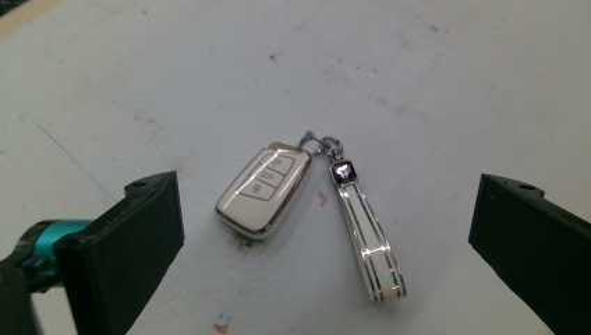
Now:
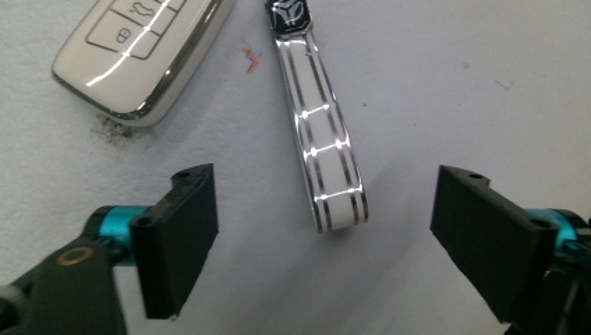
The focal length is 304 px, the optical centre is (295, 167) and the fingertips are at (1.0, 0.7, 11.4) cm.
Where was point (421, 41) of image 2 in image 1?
[425, 184]
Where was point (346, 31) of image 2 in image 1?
[378, 181]
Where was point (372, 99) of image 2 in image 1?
[400, 219]
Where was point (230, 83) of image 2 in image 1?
[310, 212]
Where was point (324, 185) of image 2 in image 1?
[376, 271]
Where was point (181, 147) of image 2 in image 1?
[281, 252]
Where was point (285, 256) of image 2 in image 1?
[352, 327]
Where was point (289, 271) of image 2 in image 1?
out of view
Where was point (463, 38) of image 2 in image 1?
[450, 180]
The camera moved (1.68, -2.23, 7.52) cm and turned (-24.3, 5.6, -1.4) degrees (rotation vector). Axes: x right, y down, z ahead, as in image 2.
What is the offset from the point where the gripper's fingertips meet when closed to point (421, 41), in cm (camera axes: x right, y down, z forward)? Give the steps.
In image 1: (425, 184)
Lens distortion: small
Without the rotation = (425, 184) rotated by (24.3, -5.6, 1.4) degrees = (399, 55)
Shift in x = 399 - 421 = -22 px
Pixels from centre = 399 - 295 = 104 px
Depth = (focal length * move right - pixels from centre * move ahead) / shift = (304 * 1.68 - 104 * 7.52) / (-22) = (510.72 - 782.08) / (-22) = -271.36 / (-22) = 12.3 cm
Right of the camera = (x - centre x) * depth / focal length = (421 - 295) * 12.3 / 304 = 5.1 cm
Down from the camera = (y - centre y) * depth / focal length = (41 - 167) * 12.3 / 304 = -5.1 cm
Offset = (right, down, depth) - fingertips = (5.1, -5.1, 12.3) - (1.0, 0.7, 11.4) = (4.1, -5.8, 0.9) cm
Would closing now pinch that exact spot? no
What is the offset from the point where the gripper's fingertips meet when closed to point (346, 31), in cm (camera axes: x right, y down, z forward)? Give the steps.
In image 1: (378, 181)
Lens distortion: small
Without the rotation = (378, 181) rotated by (24.3, -5.6, 1.4) degrees = (352, 49)
Shift in y = 49 - 31 = 18 px
Pixels from centre = 49 - 167 = -118 px
Depth = (focal length * move down - pixels from centre * move ahead) / shift = (304 * (-2.23) - (-118) * 7.52) / 18 = (-677.92 - (-887.36)) / 18 = 209.44 / 18 = 11.6 cm
Right of the camera = (x - centre x) * depth / focal length = (346 - 295) * 11.6 / 304 = 1.9 cm
Down from the camera = (y - centre y) * depth / focal length = (31 - 167) * 11.6 / 304 = -5.2 cm
Offset = (right, down, depth) - fingertips = (1.9, -5.2, 11.6) - (1.0, 0.7, 11.4) = (0.9, -5.9, 0.2) cm
Would closing now pinch that exact spot? no
